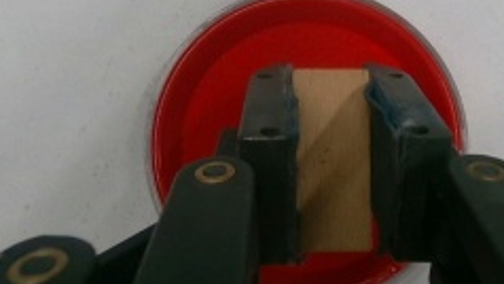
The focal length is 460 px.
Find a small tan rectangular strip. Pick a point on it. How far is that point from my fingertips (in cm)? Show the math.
Where the fingertips would meet: pixel (323, 113), depth ≈ 10.8 cm
Small tan rectangular strip: pixel (335, 138), depth ≈ 10.1 cm
Ahead = object depth - fingertip depth = 10.1 - 10.8 = -0.7 cm
Right of the fingertips ≈ 0.2 cm
Down from the fingertips ≈ 0.6 cm
Distance = √(ahead² + right² + down²) = √((-0.7)² + 0.2² + 0.6²) = 0.9 cm
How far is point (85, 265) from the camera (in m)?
0.06
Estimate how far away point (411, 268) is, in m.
0.12
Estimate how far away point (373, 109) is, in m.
0.10
